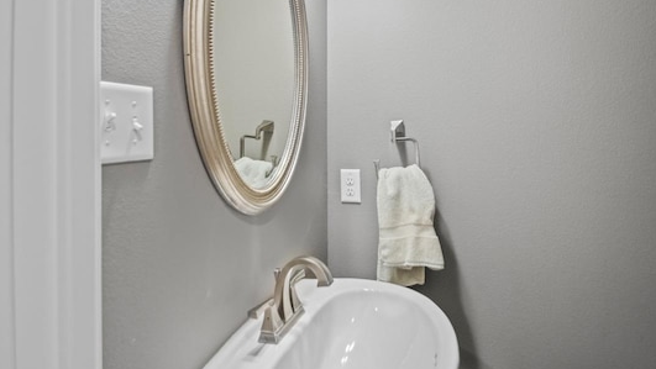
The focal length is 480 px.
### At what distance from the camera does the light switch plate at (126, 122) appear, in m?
0.72 m.

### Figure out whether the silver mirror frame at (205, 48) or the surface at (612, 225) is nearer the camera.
The silver mirror frame at (205, 48).

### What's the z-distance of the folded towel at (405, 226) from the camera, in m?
1.37 m.

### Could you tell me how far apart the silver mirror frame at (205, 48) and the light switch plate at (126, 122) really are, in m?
0.22 m.

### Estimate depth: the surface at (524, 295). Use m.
1.36 m.

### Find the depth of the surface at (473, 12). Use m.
1.41 m.

